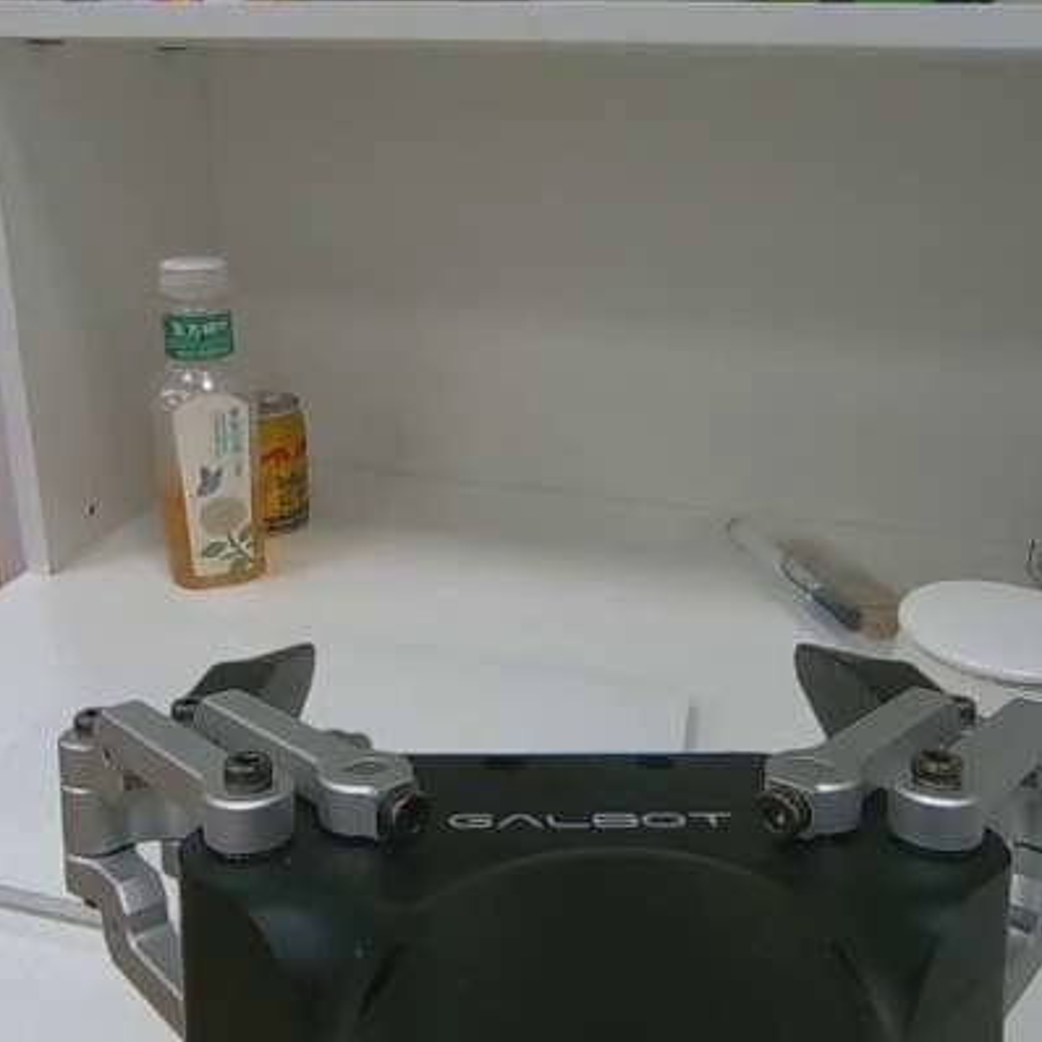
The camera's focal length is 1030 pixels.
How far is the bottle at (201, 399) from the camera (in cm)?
63.2
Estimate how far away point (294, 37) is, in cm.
51.4
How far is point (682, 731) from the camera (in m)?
0.50
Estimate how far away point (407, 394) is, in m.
0.81
